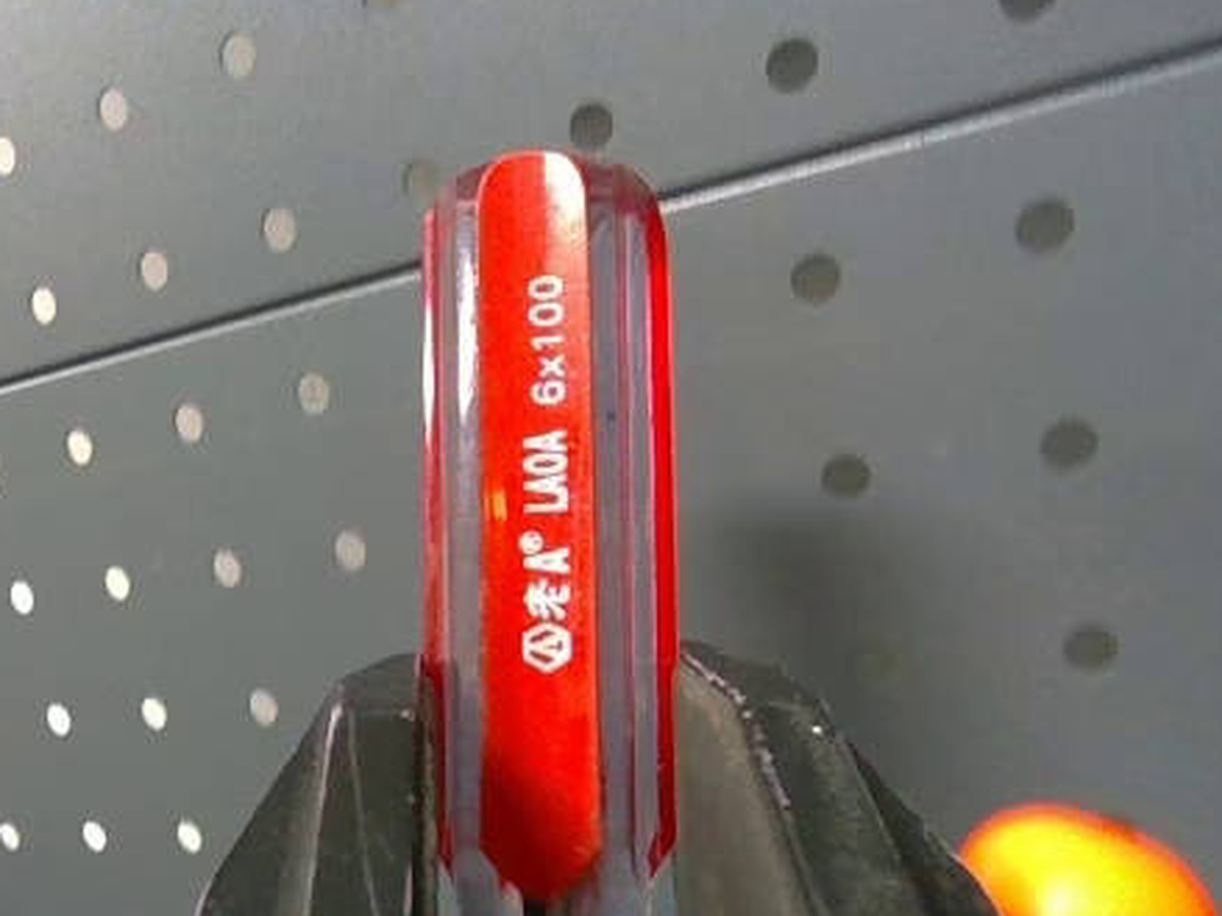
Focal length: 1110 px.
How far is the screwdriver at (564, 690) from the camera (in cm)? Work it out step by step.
Actual span ≈ 2.1 cm
Edge pixels: (424, 693), (669, 689)
Span in pixels = √((669 − 424)² + (693 − 689)²) = 245 px
Depth = focal length × actual span / span in pixels = 1110 × 2.1 / 245 = 9.5 cm
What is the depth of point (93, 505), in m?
0.193
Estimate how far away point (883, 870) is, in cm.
6.9
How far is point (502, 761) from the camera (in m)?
0.090
